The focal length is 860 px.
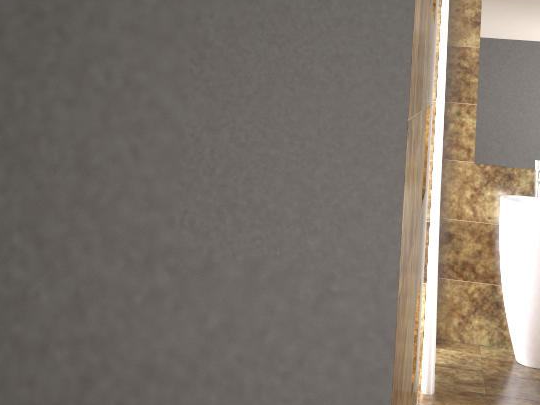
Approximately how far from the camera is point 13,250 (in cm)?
201

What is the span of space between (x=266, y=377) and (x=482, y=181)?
152 inches

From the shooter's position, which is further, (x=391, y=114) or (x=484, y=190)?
(x=484, y=190)

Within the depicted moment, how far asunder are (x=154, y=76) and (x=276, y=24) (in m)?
0.29

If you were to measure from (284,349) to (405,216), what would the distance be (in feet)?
1.21

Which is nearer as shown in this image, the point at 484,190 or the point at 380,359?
the point at 380,359

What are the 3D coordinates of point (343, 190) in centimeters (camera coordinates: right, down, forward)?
(15, -3, 184)

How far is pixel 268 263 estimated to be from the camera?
189 centimetres

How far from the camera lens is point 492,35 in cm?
538

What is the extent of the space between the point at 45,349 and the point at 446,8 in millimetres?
3053

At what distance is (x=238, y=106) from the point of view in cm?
187

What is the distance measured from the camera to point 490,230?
5550 mm

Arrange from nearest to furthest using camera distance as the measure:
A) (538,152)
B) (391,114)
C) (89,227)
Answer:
1. (391,114)
2. (89,227)
3. (538,152)

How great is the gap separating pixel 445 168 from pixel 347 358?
3827 mm

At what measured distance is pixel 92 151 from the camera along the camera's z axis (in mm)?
1944

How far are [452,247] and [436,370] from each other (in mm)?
821

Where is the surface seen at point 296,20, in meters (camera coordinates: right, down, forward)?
(0.06, -0.38, 1.82)

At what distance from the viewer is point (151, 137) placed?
1915 mm

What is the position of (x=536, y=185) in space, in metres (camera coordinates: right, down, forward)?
(1.62, -0.10, 5.41)

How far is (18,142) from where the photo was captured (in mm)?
1979

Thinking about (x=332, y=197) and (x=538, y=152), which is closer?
(x=332, y=197)

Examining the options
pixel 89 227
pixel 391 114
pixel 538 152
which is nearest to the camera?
pixel 391 114

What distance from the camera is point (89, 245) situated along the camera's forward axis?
1.97 meters
